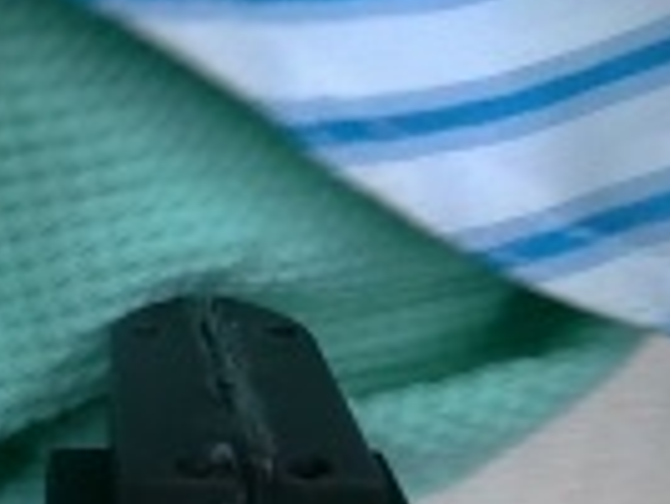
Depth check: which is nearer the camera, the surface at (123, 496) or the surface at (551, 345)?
surface at (123, 496)

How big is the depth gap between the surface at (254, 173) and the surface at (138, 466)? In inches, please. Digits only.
0.9

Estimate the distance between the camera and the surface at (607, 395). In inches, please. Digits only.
5.3

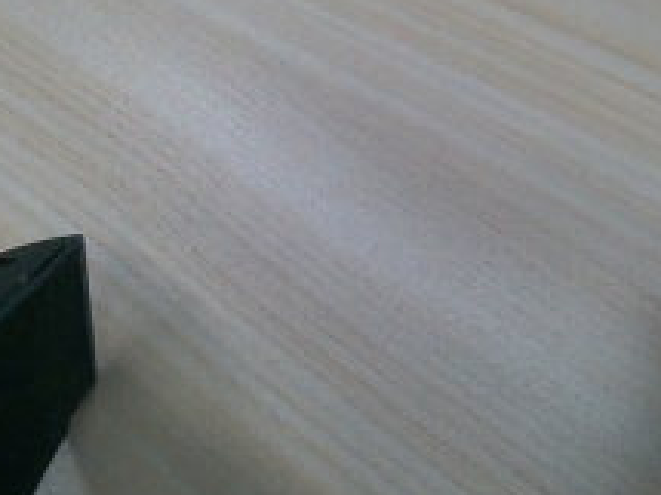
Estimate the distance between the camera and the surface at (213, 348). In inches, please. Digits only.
4.0

